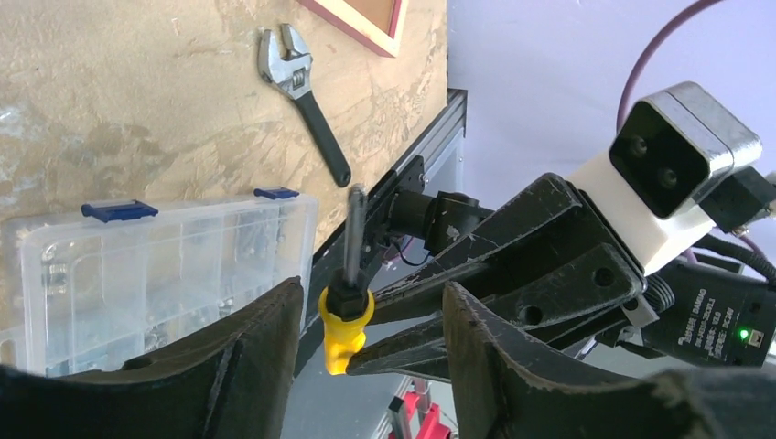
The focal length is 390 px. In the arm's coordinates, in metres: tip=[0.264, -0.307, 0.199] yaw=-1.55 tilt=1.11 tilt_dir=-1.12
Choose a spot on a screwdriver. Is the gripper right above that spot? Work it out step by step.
Screwdriver: pixel (346, 302)
Where the gripper would land: (143, 210)
Error right in the image ≈ -0.017 m, ignoring height (the point only appears right of the landing spot because of the viewpoint)
Error up in the image ≈ 0.004 m
Image right, in the arm's axes = (cos(yaw), sin(yaw)) = (cos(-1.55), sin(-1.55)) = (0.021, -1.000)
Image up, in the arm's axes = (-sin(yaw), cos(yaw)) = (1.000, 0.021)
Move = error right × image right + error up × image up = -0.017 × (0.021, -1.000) + 0.004 × (1.000, 0.021) = (0.004, 0.017) m
New position = tip + move = (0.264, -0.307) + (0.004, 0.017) = (0.268, -0.290) m
Length of the move = √(0.004² + 0.017²) = 0.017 m
Lined up (within 0.02 m)? 0.017 < 0.02, so yes
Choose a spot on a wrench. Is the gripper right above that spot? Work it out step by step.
Wrench: pixel (284, 72)
Where the gripper would land: (143, 210)
Error right in the image ≈ 0.145 m
Error up in the image ≈ 0.057 m
Image right, in the arm's axes = (cos(yaw), sin(yaw)) = (cos(-1.55), sin(-1.55)) = (0.021, -1.000)
Image up, in the arm's axes = (-sin(yaw), cos(yaw)) = (1.000, 0.021)
Move = error right × image right + error up × image up = 0.145 × (0.021, -1.000) + 0.057 × (1.000, 0.021) = (0.060, -0.144) m
New position = tip + move = (0.264, -0.307) + (0.060, -0.144) = (0.324, -0.451) m
Length of the move = √(0.060² + (-0.144)²) = 0.156 m
Lined up (within 0.02 m)? 0.156 ≥ 0.02, so no
